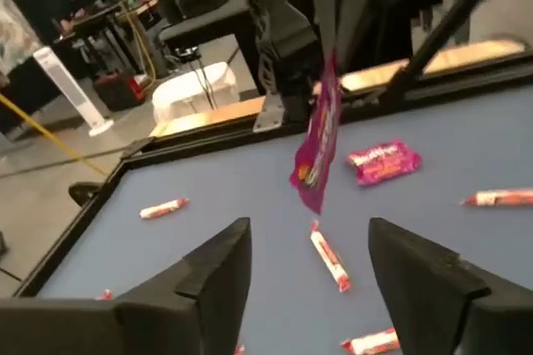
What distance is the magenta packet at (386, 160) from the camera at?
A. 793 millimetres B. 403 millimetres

B

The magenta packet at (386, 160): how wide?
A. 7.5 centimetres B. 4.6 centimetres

A

